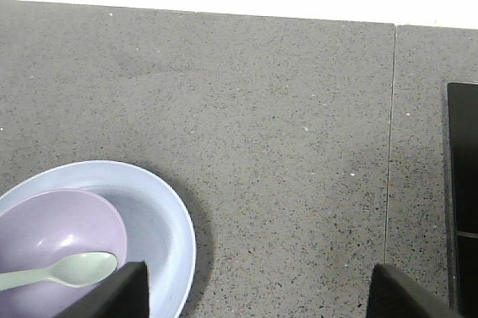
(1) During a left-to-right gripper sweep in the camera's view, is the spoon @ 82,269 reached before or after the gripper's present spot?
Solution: before
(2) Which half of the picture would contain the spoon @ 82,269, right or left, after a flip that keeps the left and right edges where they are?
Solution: left
